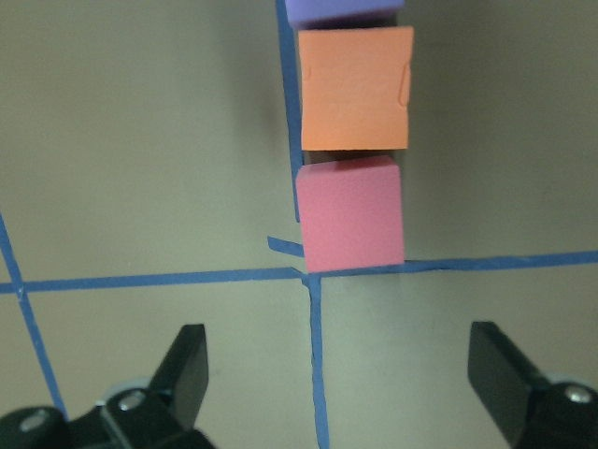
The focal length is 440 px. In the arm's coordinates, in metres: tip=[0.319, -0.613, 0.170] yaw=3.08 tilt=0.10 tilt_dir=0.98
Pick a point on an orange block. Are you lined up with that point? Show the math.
Orange block: at (356, 72)
Where the gripper would land: (338, 234)
Gap right in the picture ≈ 0.009 m
Gap up in the picture ≈ 0.092 m
Picture right, in the arm's axes = (cos(yaw), sin(yaw)) = (cos(3.08), sin(3.08)) = (-0.998, 0.062)
Picture up, in the arm's axes = (-sin(yaw), cos(yaw)) = (-0.062, -0.998)
Move = gap right * picture right + gap up * picture up = 0.009 * (-0.998, 0.062) + 0.092 * (-0.062, -0.998) = (-0.015, -0.091) m
Target = tip + move = (0.319, -0.613) + (-0.015, -0.091) = (0.304, -0.704) m
Distance to move = sqrt((-0.015)^2 + (-0.091)^2) = 0.092 m
Lined up (within 0.02 m)? 0.092 >= 0.02, so no
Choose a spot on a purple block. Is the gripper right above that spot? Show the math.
Purple block: at (306, 14)
Where the gripper would land: (338, 234)
Gap right in the picture ≈ -0.017 m
Gap up in the picture ≈ 0.120 m
Picture right, in the arm's axes = (cos(yaw), sin(yaw)) = (cos(3.08), sin(3.08)) = (-0.998, 0.062)
Picture up, in the arm's axes = (-sin(yaw), cos(yaw)) = (-0.062, -0.998)
Move = gap right * picture right + gap up * picture up = -0.017 * (-0.998, 0.062) + 0.120 * (-0.062, -0.998) = (0.010, -0.121) m
Target = tip + move = (0.319, -0.613) + (0.010, -0.121) = (0.329, -0.734) m
Distance to move = sqrt(0.010^2 + (-0.121)^2) = 0.121 m
Lined up (within 0.02 m)? 0.121 >= 0.02, so no
